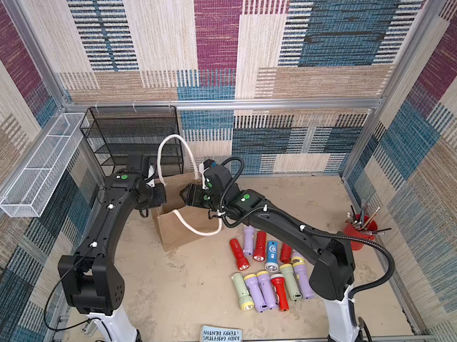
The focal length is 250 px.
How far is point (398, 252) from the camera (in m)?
0.929
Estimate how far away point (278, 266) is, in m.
0.907
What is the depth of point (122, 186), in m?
0.590
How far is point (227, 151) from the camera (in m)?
1.159
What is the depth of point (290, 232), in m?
0.549
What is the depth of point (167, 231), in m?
0.921
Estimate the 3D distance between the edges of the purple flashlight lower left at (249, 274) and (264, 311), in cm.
12.8
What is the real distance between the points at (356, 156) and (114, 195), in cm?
107.8
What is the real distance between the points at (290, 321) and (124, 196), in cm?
65.2
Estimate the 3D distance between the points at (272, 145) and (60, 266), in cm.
94.7
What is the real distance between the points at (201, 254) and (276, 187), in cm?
48.6
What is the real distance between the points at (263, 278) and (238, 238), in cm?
19.5
